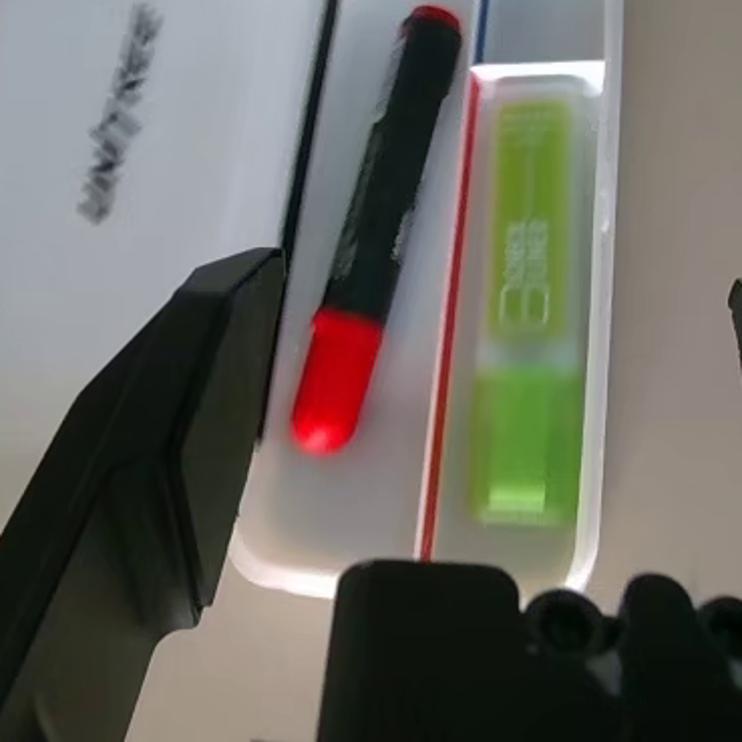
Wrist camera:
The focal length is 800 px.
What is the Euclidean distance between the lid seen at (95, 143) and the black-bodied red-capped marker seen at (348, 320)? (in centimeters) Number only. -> 7.1
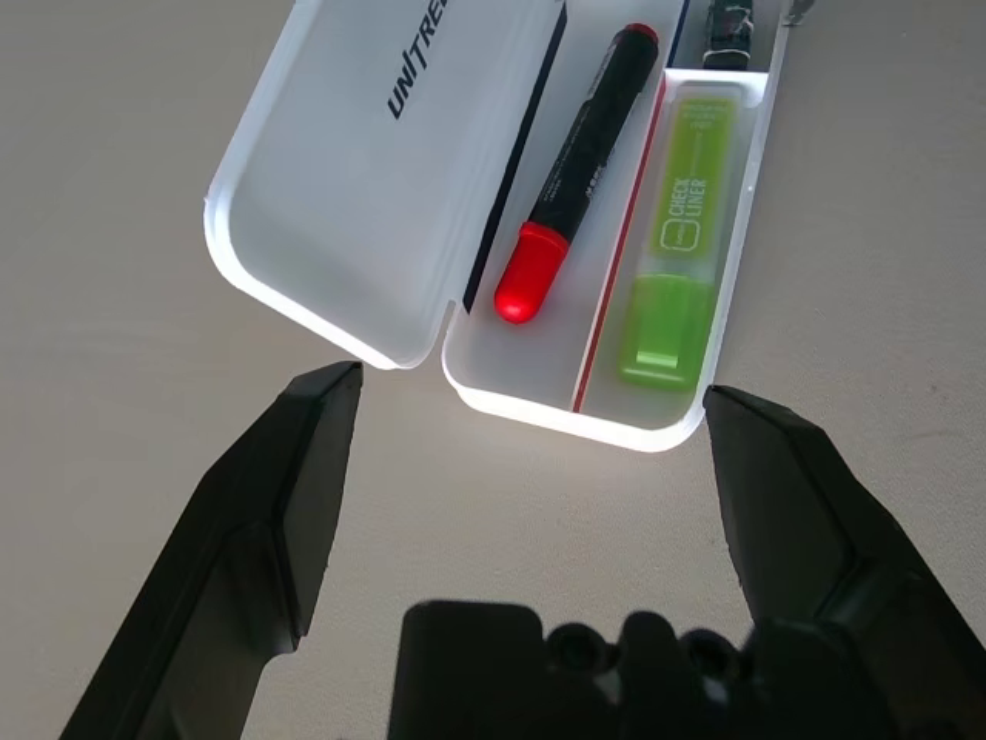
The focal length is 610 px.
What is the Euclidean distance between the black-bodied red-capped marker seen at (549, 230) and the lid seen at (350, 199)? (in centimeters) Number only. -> 7.0
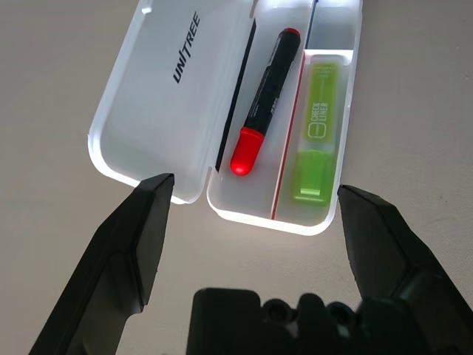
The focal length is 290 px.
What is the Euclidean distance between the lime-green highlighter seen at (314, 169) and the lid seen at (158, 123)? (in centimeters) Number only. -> 10.3
